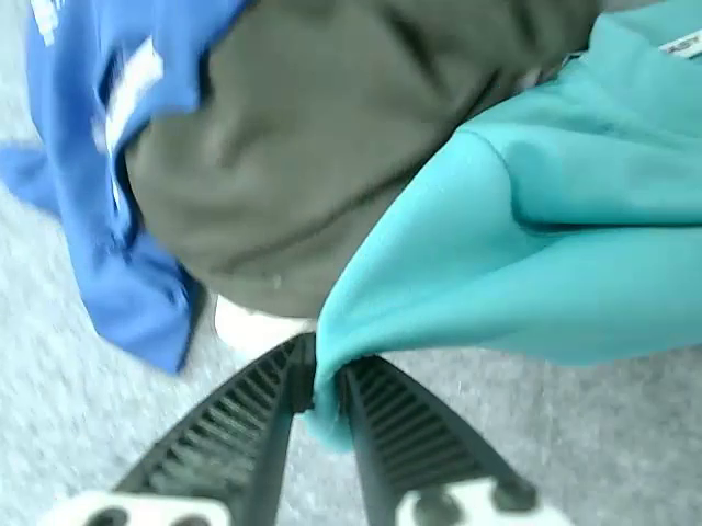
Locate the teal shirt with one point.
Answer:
(548, 242)

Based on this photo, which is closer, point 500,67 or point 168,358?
point 500,67

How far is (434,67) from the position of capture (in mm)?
154

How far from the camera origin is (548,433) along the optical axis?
190 mm

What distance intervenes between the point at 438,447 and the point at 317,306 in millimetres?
112

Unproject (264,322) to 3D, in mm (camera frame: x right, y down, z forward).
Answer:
(-33, 28, 215)

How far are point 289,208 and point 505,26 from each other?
0.298ft

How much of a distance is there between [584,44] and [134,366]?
0.815 ft

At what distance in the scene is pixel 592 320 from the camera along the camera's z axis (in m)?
0.126

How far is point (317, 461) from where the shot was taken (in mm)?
226

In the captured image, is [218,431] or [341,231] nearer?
[218,431]

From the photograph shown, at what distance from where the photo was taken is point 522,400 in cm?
19.3

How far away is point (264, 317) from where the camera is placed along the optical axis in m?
0.214

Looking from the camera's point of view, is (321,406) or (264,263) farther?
(264,263)

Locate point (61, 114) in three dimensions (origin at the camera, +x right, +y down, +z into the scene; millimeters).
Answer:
(-127, -66, 229)

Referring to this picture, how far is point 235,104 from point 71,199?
0.369ft

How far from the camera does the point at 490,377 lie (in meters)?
0.196

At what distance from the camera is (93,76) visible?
21.2 cm
